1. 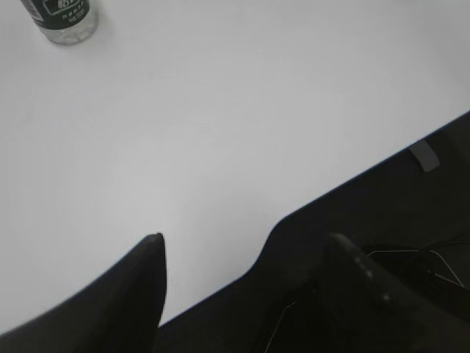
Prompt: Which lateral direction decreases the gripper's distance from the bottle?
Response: Left.

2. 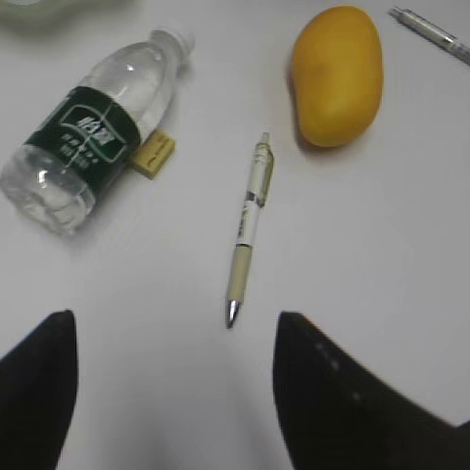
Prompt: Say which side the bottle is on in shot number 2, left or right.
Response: Left.

